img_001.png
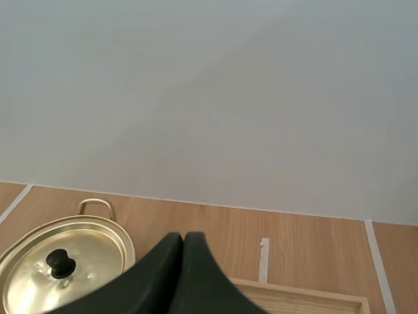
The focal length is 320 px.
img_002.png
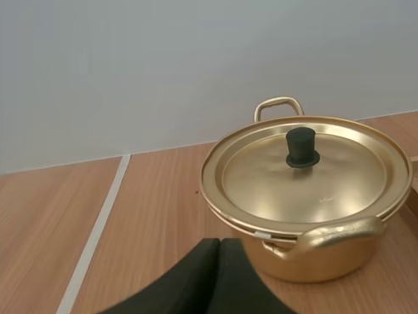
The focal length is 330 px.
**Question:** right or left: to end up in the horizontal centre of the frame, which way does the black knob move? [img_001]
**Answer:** right

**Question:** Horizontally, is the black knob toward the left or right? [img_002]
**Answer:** right

